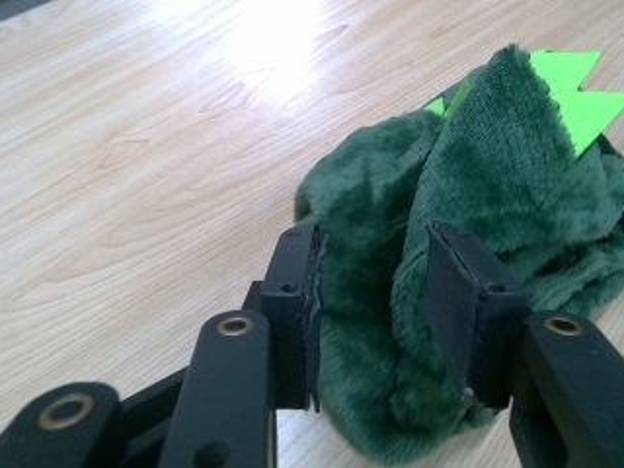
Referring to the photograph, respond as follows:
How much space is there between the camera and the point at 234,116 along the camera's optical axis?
0.895 ft

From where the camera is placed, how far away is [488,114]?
4.65 inches

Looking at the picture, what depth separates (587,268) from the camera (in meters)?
0.152

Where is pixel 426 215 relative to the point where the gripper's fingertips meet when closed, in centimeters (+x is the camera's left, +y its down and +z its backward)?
(-1.8, -1.3, -0.9)

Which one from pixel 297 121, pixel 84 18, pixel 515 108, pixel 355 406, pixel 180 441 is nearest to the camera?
pixel 180 441

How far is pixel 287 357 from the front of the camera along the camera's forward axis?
0.077m

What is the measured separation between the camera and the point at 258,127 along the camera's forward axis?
267mm

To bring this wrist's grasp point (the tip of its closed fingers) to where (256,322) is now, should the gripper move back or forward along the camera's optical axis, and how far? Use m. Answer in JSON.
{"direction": "back", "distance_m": 0.041}

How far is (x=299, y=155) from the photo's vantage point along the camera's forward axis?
9.99 inches

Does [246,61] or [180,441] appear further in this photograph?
[246,61]

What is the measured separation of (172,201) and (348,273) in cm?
14.1

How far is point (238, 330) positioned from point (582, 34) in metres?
0.354

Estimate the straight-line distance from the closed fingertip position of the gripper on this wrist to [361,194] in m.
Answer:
0.041

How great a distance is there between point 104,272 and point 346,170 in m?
0.141

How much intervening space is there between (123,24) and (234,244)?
221 millimetres

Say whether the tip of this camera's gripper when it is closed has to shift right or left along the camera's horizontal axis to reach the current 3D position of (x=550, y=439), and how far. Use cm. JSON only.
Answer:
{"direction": "right", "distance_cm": 2.2}

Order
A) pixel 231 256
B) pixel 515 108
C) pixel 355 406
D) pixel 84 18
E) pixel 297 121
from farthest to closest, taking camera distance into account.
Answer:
pixel 84 18 → pixel 297 121 → pixel 231 256 → pixel 355 406 → pixel 515 108

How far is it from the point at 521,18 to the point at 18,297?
1.233ft

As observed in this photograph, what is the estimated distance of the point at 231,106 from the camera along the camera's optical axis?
278 millimetres

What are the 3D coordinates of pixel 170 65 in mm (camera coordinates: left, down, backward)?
(99, -119, -302)

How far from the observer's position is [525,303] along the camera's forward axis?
0.235ft

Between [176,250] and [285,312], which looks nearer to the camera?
[285,312]

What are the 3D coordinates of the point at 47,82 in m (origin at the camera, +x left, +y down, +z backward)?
(0.181, -0.104, -0.298)

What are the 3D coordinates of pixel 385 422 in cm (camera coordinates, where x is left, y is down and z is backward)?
(-2.5, 6.3, -14.1)

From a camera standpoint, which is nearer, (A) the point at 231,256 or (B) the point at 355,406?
(B) the point at 355,406

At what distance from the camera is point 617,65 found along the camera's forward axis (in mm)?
283

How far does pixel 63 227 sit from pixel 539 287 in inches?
9.25
